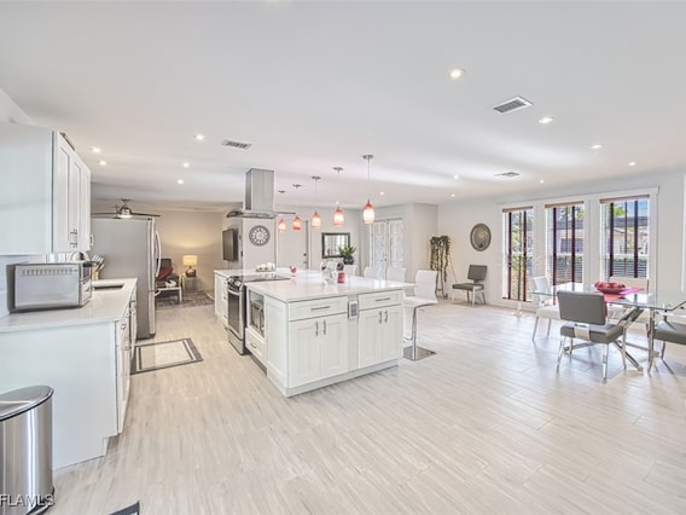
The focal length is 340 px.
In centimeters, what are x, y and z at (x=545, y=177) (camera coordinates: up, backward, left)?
(133, -544, -337)

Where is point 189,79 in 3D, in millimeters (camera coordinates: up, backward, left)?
(1221, -2363, 1048)

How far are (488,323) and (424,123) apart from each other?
14.1 ft

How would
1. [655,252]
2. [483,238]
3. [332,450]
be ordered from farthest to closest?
1. [483,238]
2. [655,252]
3. [332,450]

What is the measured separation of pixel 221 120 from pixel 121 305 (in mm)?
1833

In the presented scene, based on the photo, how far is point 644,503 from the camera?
1.83m

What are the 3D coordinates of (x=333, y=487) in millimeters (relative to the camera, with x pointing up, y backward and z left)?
(-1393, -2047, 49)

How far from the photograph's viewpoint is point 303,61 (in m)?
2.09

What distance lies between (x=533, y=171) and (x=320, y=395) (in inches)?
174

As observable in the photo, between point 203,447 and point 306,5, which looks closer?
point 306,5

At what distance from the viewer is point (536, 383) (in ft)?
11.2

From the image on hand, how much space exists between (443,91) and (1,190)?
9.95ft

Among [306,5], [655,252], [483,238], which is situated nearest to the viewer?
[306,5]

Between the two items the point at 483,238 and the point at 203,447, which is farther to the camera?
the point at 483,238

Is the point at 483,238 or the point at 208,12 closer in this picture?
the point at 208,12

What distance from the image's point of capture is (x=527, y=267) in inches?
289

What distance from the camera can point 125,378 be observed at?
2.86 m

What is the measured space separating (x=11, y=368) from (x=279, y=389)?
1.97 meters

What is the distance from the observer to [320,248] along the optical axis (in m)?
10.2

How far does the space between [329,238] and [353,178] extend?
488 cm

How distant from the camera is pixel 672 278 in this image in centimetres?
504

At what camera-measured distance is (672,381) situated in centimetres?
342

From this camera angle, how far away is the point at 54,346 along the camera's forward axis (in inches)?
90.4
